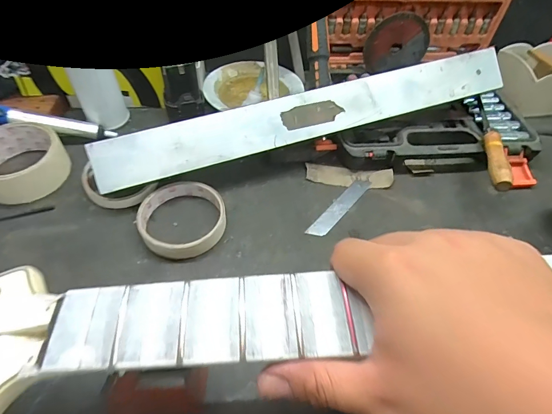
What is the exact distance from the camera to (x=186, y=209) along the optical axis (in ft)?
1.209

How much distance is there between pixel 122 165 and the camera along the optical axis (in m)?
0.340

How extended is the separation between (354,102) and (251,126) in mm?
121

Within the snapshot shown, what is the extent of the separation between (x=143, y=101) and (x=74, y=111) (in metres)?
0.093

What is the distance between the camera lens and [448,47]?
510 millimetres

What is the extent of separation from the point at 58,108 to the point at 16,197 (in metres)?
0.146

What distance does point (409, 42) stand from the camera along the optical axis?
0.485 meters

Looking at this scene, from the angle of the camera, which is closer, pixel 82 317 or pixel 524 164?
pixel 82 317

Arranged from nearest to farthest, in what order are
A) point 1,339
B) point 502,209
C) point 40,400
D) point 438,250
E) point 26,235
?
point 438,250
point 1,339
point 40,400
point 26,235
point 502,209

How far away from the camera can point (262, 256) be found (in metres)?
0.338

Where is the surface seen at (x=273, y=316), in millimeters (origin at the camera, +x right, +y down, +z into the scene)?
(-1, 59, 188)

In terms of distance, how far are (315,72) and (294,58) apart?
0.378 ft

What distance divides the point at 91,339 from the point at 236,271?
0.519 ft

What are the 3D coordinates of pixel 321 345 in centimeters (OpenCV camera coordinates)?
(2.3, 7.1, 17.9)

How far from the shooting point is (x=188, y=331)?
18.4 centimetres

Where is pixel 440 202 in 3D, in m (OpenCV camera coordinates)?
(0.183, -0.005, 0.389)

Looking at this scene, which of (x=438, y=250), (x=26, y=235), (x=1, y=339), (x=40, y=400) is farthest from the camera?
(x=26, y=235)

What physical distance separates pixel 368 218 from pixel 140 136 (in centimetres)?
25.0

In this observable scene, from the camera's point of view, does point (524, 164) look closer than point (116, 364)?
No

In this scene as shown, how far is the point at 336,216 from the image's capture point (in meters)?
0.373

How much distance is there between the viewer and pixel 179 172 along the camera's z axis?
0.355 metres

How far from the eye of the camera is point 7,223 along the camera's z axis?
339mm

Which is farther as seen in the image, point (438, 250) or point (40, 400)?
point (40, 400)
